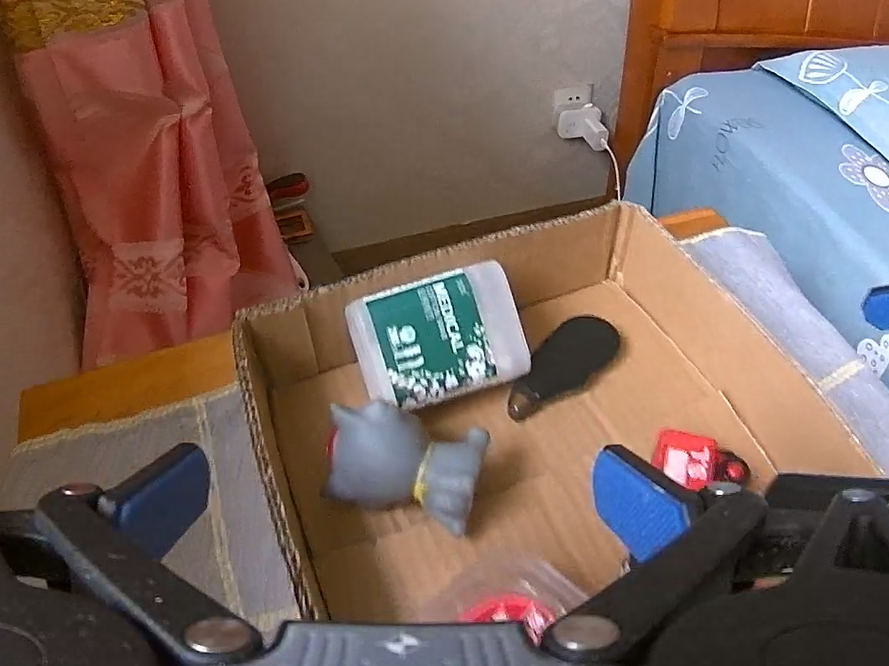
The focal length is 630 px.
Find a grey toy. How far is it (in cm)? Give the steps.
Location: (388, 460)
Endpoints: (330, 443), (475, 484)
Size in the image = sqrt((475 - 330)**2 + (484 - 443)**2) = 151 px
True size ~ 6.8 cm
Distance from the camera = focal length * true size / size in the image = 630 * 6.8 / 151 = 28.4 cm
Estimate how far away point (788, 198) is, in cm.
70.2
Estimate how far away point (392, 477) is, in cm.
27.0
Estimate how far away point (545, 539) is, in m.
0.276
